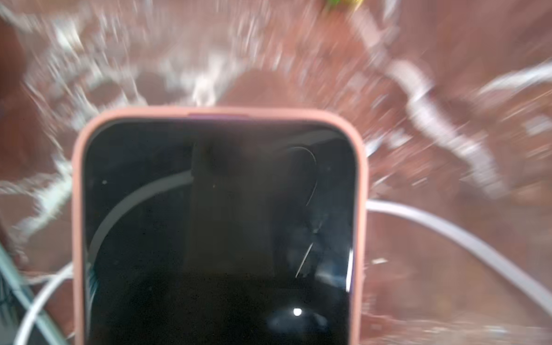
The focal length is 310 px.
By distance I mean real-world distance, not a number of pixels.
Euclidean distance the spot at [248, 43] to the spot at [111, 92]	0.104 meters
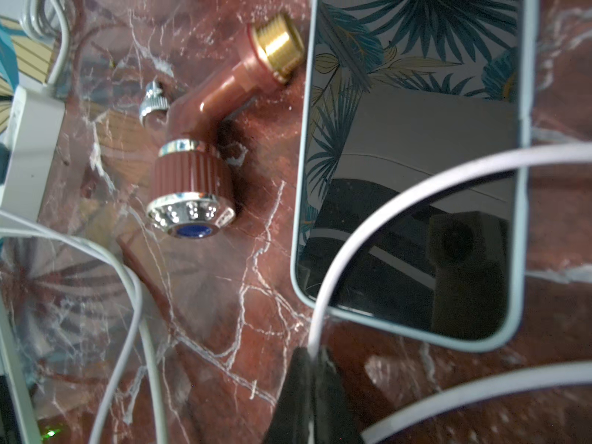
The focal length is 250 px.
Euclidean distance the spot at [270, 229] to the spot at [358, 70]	0.075 meters
